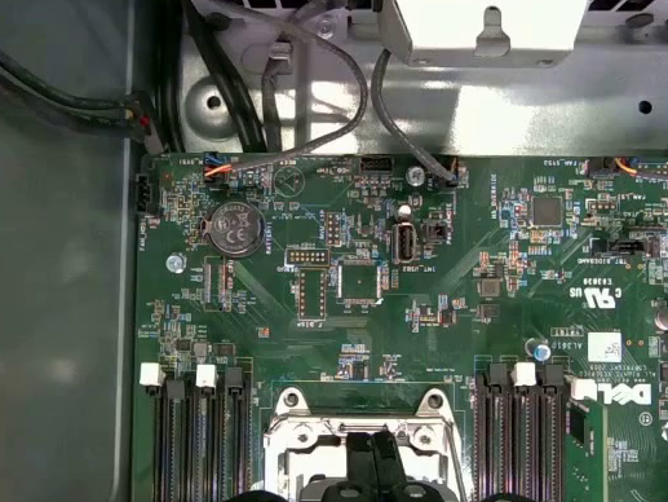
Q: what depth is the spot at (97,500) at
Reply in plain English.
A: Along the camera's viewing axis, the spot at (97,500) is 182mm out.
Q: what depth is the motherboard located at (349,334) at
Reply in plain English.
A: Along the camera's viewing axis, the motherboard located at (349,334) is 202mm out.
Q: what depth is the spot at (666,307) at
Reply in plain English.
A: Along the camera's viewing axis, the spot at (666,307) is 199mm out.
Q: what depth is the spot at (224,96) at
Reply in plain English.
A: Along the camera's viewing axis, the spot at (224,96) is 213mm out.
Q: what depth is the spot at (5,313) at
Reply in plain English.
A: Along the camera's viewing axis, the spot at (5,313) is 130mm out.
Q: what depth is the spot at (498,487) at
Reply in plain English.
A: Along the camera's viewing axis, the spot at (498,487) is 197mm out.
